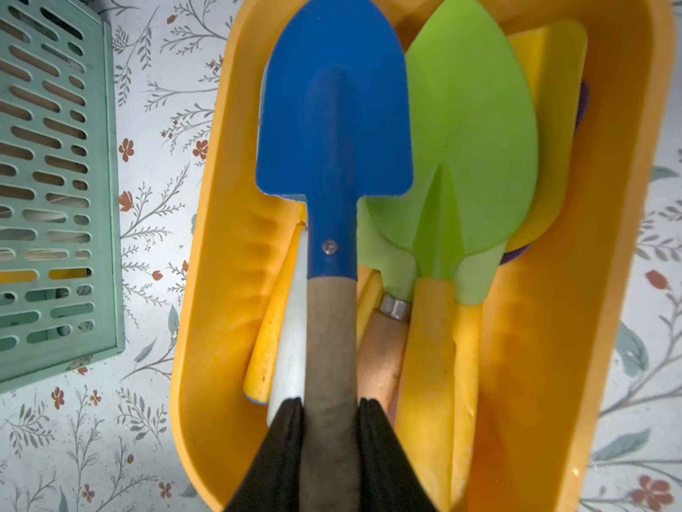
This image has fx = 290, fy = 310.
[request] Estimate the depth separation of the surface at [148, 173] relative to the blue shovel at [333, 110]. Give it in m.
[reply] Something like 0.106 metres.
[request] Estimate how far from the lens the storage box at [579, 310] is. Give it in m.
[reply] The storage box at [579, 310] sits about 0.108 metres away.
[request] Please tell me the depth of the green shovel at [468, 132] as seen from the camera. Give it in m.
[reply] Estimated at 0.133 metres.
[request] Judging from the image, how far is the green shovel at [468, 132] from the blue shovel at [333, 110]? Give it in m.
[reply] ~0.063 metres
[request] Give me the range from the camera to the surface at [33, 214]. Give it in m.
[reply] The surface at [33, 214] sits about 0.183 metres away.
